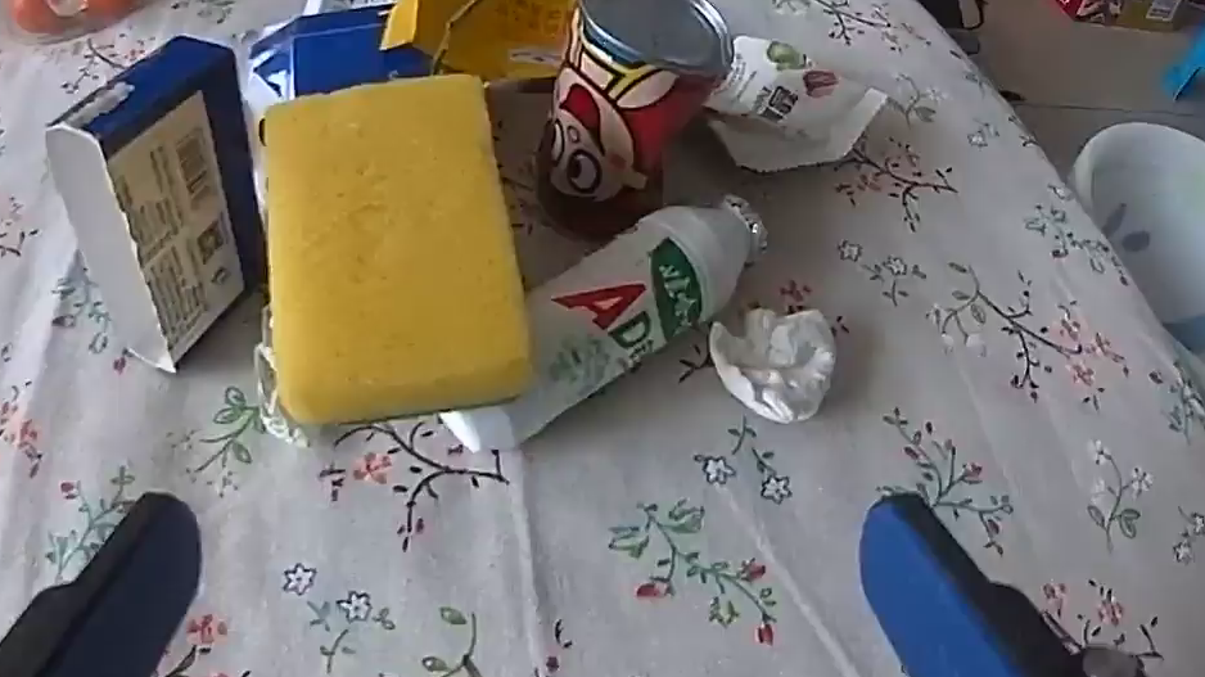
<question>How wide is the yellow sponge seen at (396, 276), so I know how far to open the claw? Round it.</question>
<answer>2 inches</answer>
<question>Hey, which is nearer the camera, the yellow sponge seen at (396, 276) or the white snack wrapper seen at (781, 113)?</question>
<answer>the yellow sponge</answer>
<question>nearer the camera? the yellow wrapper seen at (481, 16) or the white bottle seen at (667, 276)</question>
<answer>the white bottle</answer>
